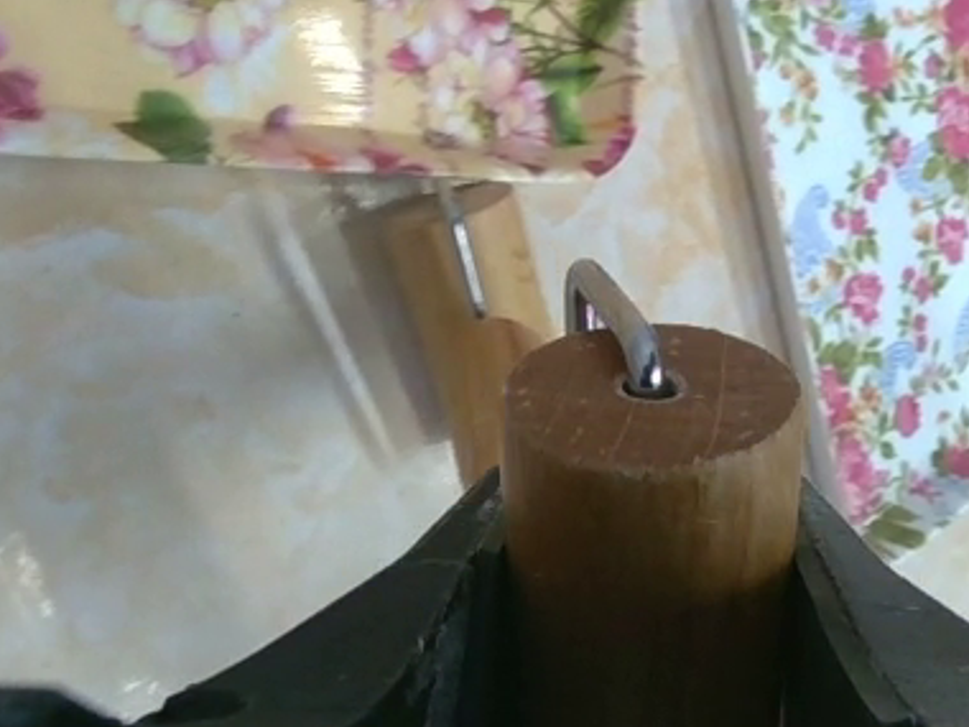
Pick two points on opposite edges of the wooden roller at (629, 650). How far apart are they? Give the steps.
True size ≈ 2.6 cm
Endpoints: (521, 650), (779, 650)
Apparent size = 779 − 521 = 258 px
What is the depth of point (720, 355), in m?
0.118
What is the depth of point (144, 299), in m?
0.224
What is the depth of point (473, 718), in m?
0.098
